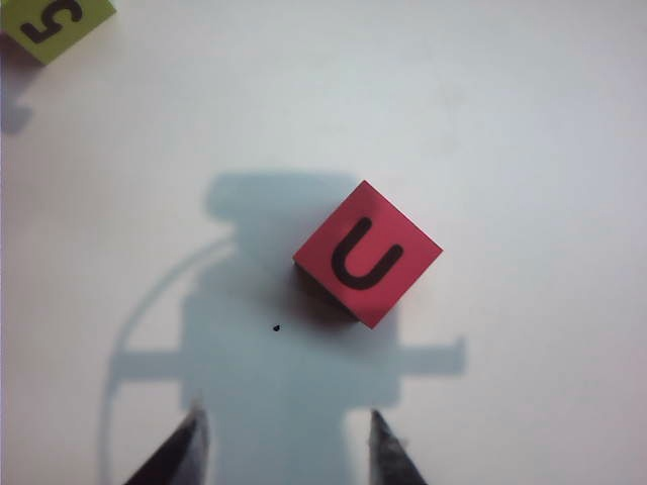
Operator: What offset, measured in the gripper's frame, separates the fingertips from the lime-green block? In mm, please. Format: JSON Count right and up and forward as positive.
Robot: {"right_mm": -143, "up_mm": 52, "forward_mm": 198}
